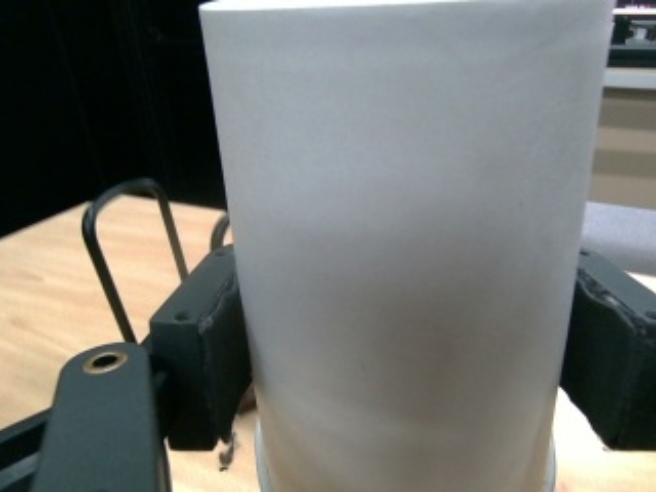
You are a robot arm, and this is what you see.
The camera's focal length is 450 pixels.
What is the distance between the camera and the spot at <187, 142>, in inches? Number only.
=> 59.3
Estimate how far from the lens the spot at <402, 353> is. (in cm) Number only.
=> 6.0
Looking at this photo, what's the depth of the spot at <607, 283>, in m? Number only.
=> 0.075
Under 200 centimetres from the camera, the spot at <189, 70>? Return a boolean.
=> true
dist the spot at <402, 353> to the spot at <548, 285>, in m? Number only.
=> 0.023
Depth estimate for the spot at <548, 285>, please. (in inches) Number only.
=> 2.4
